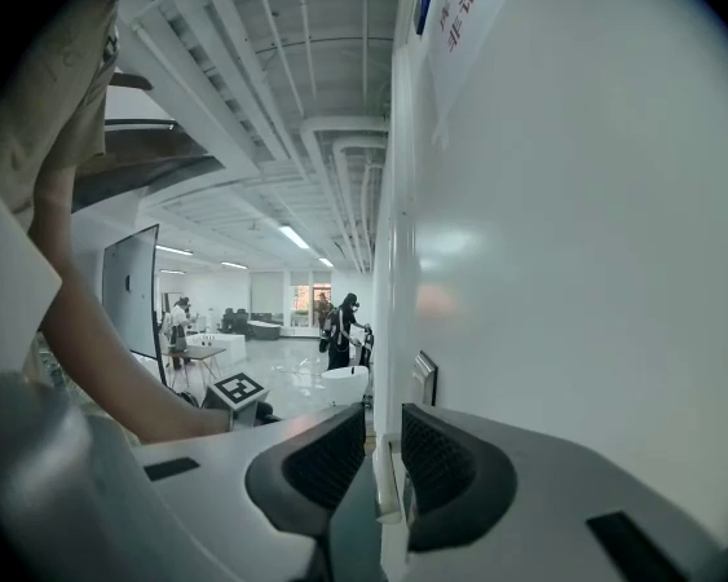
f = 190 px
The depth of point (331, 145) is 1.2 m.
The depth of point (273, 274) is 4.6 m.
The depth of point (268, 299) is 4.6 m.
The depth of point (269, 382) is 3.1 m.
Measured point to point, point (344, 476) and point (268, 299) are 5.1 m apart.
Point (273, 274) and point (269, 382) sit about 2.5 m from each other.
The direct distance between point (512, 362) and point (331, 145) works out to 1.6 m.
